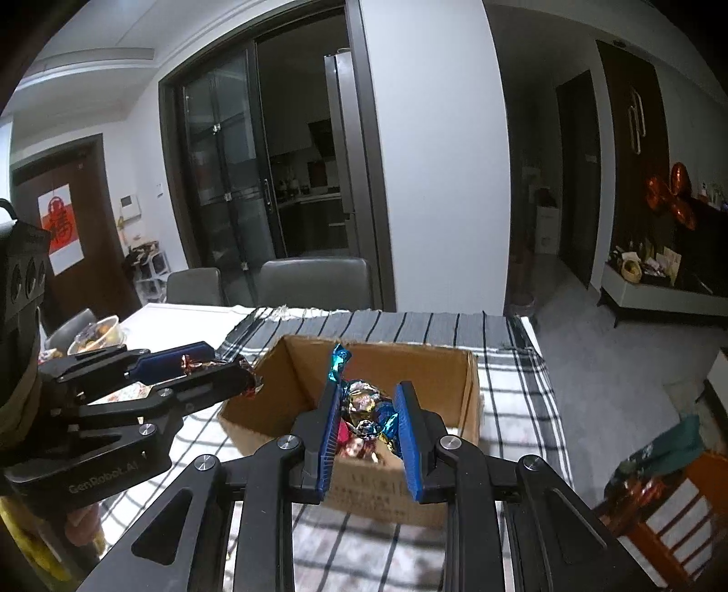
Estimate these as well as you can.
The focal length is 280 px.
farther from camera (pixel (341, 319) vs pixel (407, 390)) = pixel (341, 319)
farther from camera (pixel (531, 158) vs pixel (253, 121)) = pixel (531, 158)
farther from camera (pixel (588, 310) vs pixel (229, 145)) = pixel (588, 310)
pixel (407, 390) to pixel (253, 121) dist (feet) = 6
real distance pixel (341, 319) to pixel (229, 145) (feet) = 5
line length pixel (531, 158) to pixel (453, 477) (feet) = 12
